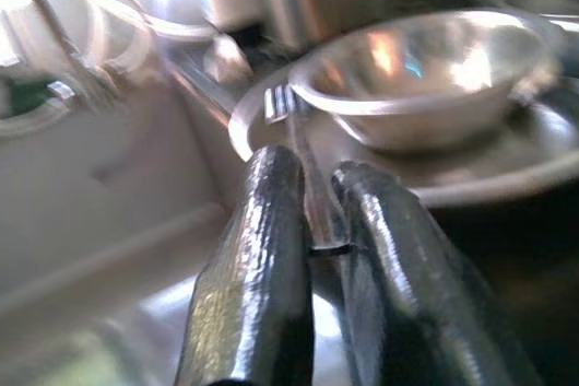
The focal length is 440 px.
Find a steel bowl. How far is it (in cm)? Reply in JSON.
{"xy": [428, 77], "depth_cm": 24.4}
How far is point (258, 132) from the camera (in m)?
0.229
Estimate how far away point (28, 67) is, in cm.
53.9
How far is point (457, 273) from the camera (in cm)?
6.1
